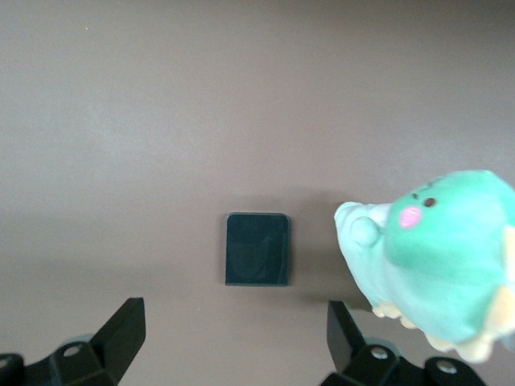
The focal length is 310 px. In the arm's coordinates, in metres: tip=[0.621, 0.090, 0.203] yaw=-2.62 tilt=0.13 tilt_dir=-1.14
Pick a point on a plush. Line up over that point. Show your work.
Plush: pixel (430, 255)
Where the gripper would land: (246, 248)
Gap right in the image ~ 0.128 m
Gap up in the image ~ 0.018 m, ignoring height (the point only appears below the landing spot because of the viewpoint)
Image right, in the arm's axes = (cos(yaw), sin(yaw)) = (cos(-2.62), sin(-2.62)) = (-0.867, -0.498)
Image up, in the arm's axes = (-sin(yaw), cos(yaw)) = (0.498, -0.867)
Move = gap right * image right + gap up * image up = 0.128 * (-0.867, -0.498) + 0.018 * (0.498, -0.867) = (-0.102, -0.079) m
Goal = tip + move = (0.621, 0.090) + (-0.102, -0.079) = (0.519, 0.011) m
Distance to move = sqrt((-0.102)**2 + (-0.079)**2) = 0.129 m
Lined up before moving (within 0.02 m)? 0.129 >= 0.02, so no
